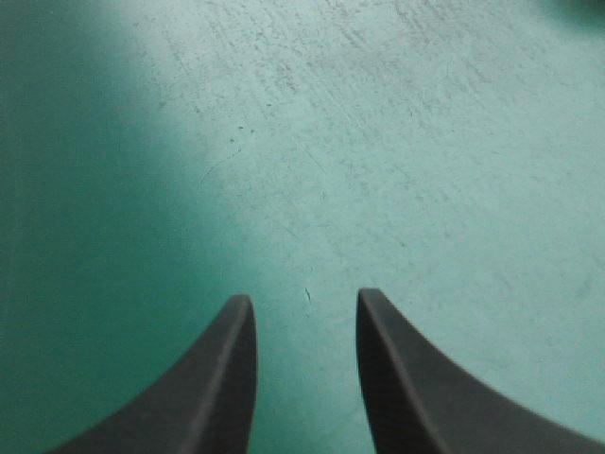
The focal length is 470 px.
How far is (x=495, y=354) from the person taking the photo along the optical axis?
235 millimetres

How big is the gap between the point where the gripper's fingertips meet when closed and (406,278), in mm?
157

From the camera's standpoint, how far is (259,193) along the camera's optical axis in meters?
0.318

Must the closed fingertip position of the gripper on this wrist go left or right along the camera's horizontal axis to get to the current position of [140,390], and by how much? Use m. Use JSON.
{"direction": "left", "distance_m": 0.087}

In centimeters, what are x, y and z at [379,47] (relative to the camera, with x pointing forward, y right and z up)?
(38.4, 6.6, 12.8)

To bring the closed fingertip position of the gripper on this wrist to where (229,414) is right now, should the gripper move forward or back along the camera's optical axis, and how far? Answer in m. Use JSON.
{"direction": "back", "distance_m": 0.034}

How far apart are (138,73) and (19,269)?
196 millimetres

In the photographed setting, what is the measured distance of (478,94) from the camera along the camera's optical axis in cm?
33.6

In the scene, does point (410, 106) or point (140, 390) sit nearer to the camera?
point (140, 390)

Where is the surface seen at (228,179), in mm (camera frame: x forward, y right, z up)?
(329, -50, 17)

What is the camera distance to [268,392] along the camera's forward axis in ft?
0.794

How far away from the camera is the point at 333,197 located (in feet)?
1.002

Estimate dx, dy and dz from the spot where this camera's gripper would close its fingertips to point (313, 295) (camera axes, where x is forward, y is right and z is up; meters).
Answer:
(0.148, 0.007, -0.021)

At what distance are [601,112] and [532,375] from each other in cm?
18.5

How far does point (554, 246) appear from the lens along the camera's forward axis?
0.262 meters

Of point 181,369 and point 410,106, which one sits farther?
point 410,106

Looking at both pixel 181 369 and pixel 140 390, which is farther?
pixel 140 390

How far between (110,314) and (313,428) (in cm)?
13.9

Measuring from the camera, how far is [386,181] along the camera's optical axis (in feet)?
1.003

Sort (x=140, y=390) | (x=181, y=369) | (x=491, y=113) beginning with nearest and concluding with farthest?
(x=181, y=369) < (x=140, y=390) < (x=491, y=113)

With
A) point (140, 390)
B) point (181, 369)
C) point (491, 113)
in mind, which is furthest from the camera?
point (491, 113)

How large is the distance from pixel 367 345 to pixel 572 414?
6.71 inches

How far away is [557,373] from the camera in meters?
0.226

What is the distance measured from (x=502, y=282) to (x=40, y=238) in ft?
0.978

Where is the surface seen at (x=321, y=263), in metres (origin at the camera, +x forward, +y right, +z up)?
(0.279, 0.014, -0.036)

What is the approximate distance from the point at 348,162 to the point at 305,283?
9.3cm

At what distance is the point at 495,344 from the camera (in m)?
0.238
